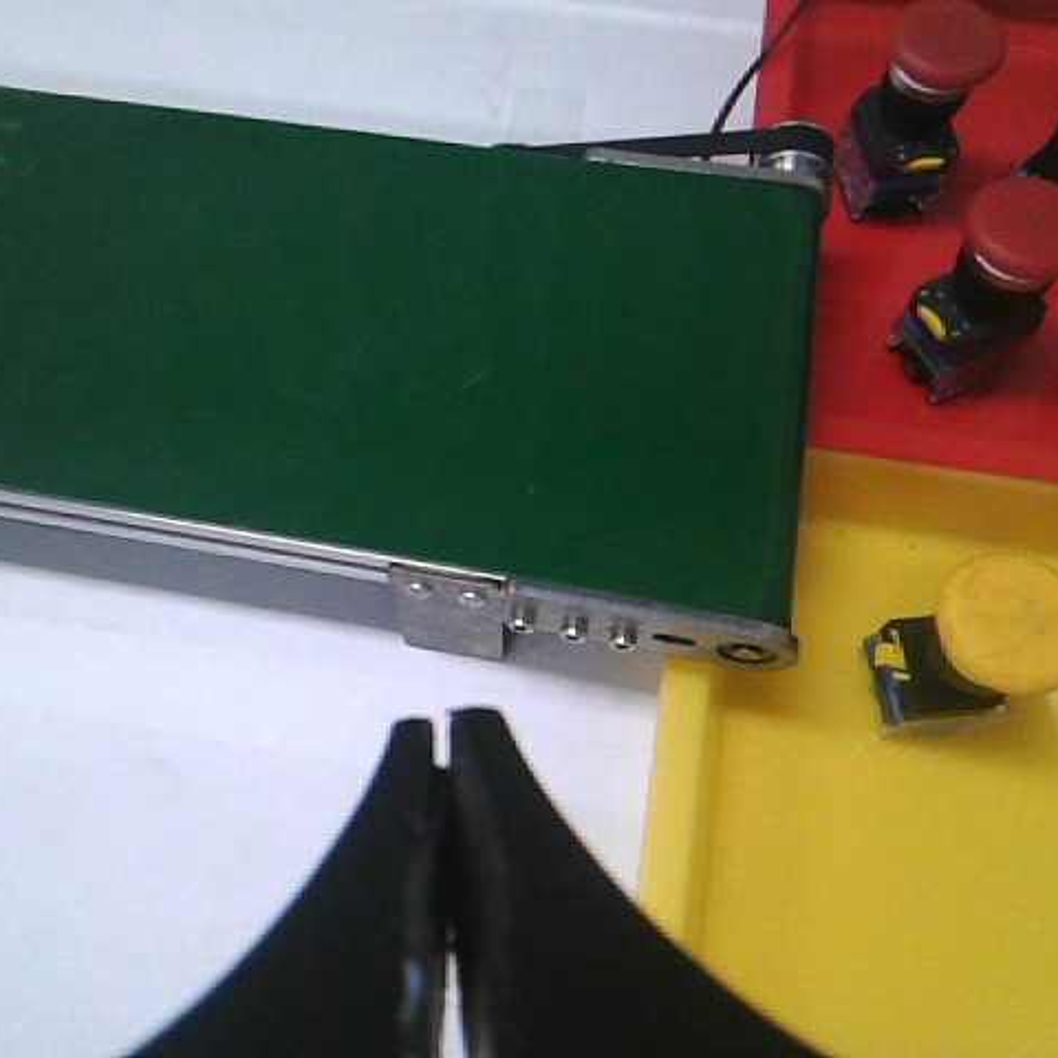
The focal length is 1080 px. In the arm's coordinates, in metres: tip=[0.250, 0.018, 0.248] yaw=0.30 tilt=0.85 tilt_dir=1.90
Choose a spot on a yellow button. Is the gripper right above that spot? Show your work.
Yellow button: pixel (1008, 624)
Where the gripper would land: (489, 984)
Gap right in the image ≈ 0.137 m
Gap up in the image ≈ 0.077 m
Image right, in the arm's axes = (cos(yaw), sin(yaw)) = (cos(0.30), sin(0.30)) = (0.955, 0.296)
Image up, in the arm's axes = (-sin(yaw), cos(yaw)) = (-0.296, 0.955)
Move = gap right × image right + gap up × image up = 0.137 × (0.955, 0.296) + 0.077 × (-0.296, 0.955) = (0.108, 0.114) m
Target = tip + move = (0.250, 0.018) + (0.108, 0.114) = (0.358, 0.132) m
Length of the move = √(0.108² + 0.114²) = 0.157 m
Lined up (within 0.02 m)? 0.157 ≥ 0.02, so no
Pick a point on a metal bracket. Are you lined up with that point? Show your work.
Metal bracket: pixel (589, 624)
Where the gripper would land: (489, 984)
Gap right in the image ≈ 0.032 m
Gap up in the image ≈ 0.086 m
Image right, in the arm's axes = (cos(yaw), sin(yaw)) = (cos(0.30), sin(0.30)) = (0.955, 0.296)
Image up, in the arm's axes = (-sin(yaw), cos(yaw)) = (-0.296, 0.955)
Move = gap right × image right + gap up × image up = 0.032 × (0.955, 0.296) + 0.086 × (-0.296, 0.955) = (0.005, 0.092) m
Target = tip + move = (0.250, 0.018) + (0.005, 0.092) = (0.255, 0.110) m
Length of the move = √(0.005² + 0.092²) = 0.092 m
Lined up (within 0.02 m)? 0.092 ≥ 0.02, so no
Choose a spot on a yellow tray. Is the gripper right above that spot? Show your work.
Yellow tray: pixel (887, 884)
Where the gripper would land: (489, 984)
Gap right in the image ≈ 0.120 m
Gap up in the image ≈ 0.026 m
Image right, in the arm's axes = (cos(yaw), sin(yaw)) = (cos(0.30), sin(0.30)) = (0.955, 0.296)
Image up, in the arm's axes = (-sin(yaw), cos(yaw)) = (-0.296, 0.955)
Move = gap right × image right + gap up × image up = 0.120 × (0.955, 0.296) + 0.026 × (-0.296, 0.955) = (0.107, 0.060) m
Target = tip + move = (0.250, 0.018) + (0.107, 0.060) = (0.357, 0.078) m
Length of the move = √(0.107² + 0.060²) = 0.123 m
Lined up (within 0.02 m)? 0.123 ≥ 0.02, so no
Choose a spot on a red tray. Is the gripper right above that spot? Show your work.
Red tray: pixel (887, 430)
Where the gripper would land: (489, 984)
Gap right in the image ≈ 0.136 m
Gap up in the image ≈ 0.161 m
Image right, in the arm's axes = (cos(yaw), sin(yaw)) = (cos(0.30), sin(0.30)) = (0.955, 0.296)
Image up, in the arm's axes = (-sin(yaw), cos(yaw)) = (-0.296, 0.955)
Move = gap right × image right + gap up × image up = 0.136 × (0.955, 0.296) + 0.161 × (-0.296, 0.955) = (0.082, 0.194) m
Target = tip + move = (0.250, 0.018) + (0.082, 0.194) = (0.332, 0.212) m
Length of the move = √(0.082² + 0.194²) = 0.211 m
Lined up (within 0.02 m)? 0.211 ≥ 0.02, so no
